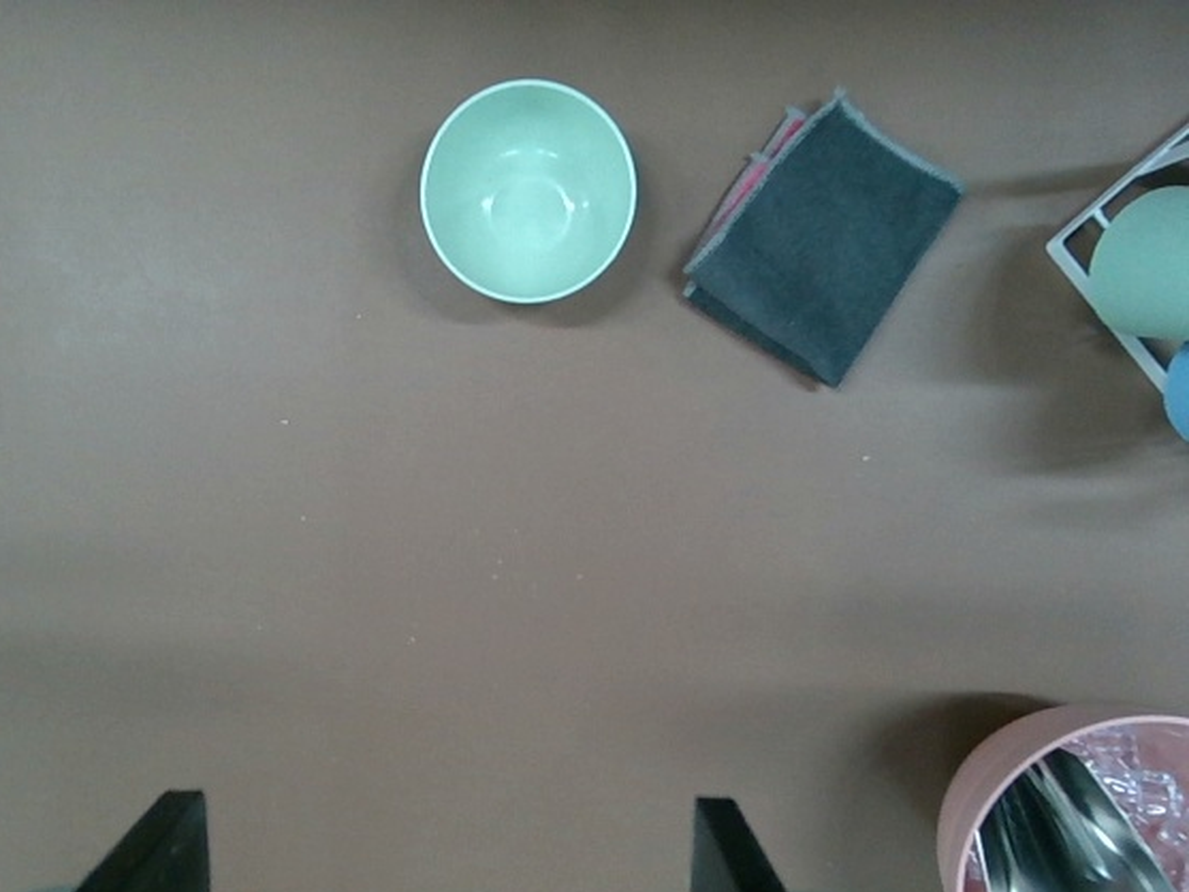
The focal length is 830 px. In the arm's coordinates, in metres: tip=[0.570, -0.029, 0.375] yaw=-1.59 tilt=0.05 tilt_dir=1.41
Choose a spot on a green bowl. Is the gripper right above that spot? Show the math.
Green bowl: at (528, 176)
Going straight down, the gripper lands at: (519, 545)
Offset right in the image ≈ 0.008 m
Offset up in the image ≈ 0.227 m
Image right, in the arm's axes = (cos(yaw), sin(yaw)) = (cos(-1.59), sin(-1.59)) = (-0.019, -1.000)
Image up, in the arm's axes = (-sin(yaw), cos(yaw)) = (1.000, -0.019)
Move = offset right × image right + offset up × image up = 0.008 × (-0.019, -1.000) + 0.227 × (1.000, -0.019) = (0.227, -0.012) m
Goal = tip + move = (0.570, -0.029) + (0.227, -0.012) = (0.797, -0.041) m
Distance to move = √(0.227² + (-0.012)²) = 0.227 m
Lined up (within 0.02 m)? 0.227 ≥ 0.02, so no
